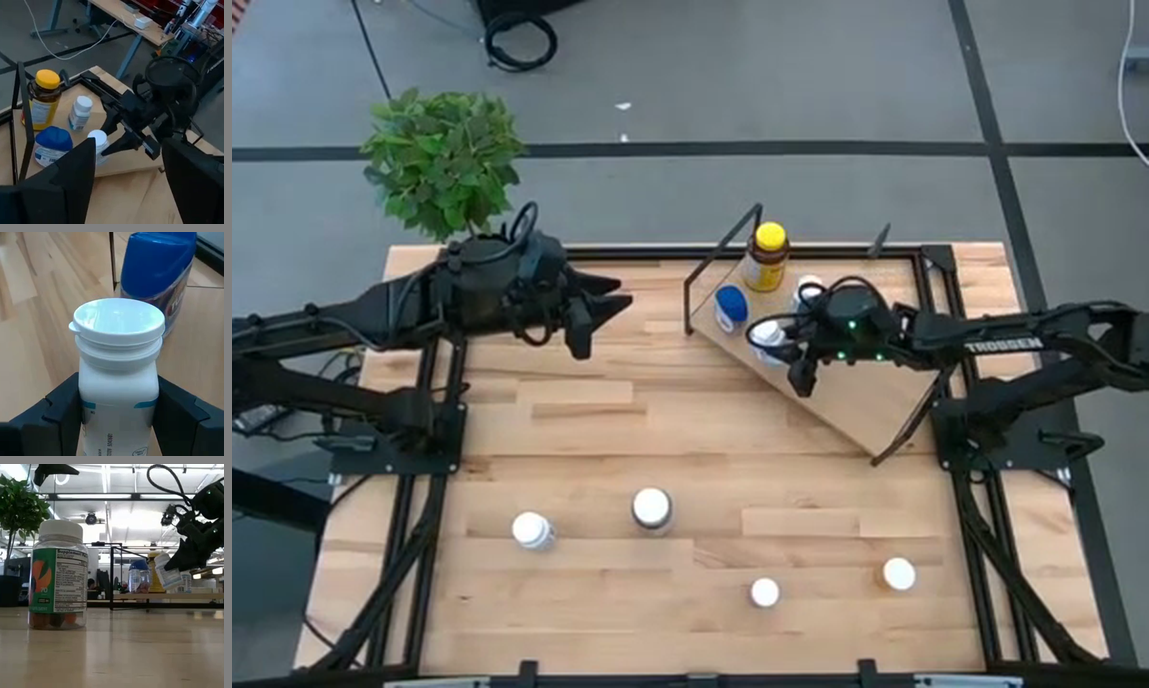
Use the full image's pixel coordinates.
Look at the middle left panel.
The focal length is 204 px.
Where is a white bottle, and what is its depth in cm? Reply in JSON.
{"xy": [117, 372], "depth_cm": 8.0}
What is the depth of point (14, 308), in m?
0.311
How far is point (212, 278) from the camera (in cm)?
28.8
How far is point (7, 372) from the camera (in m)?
0.245
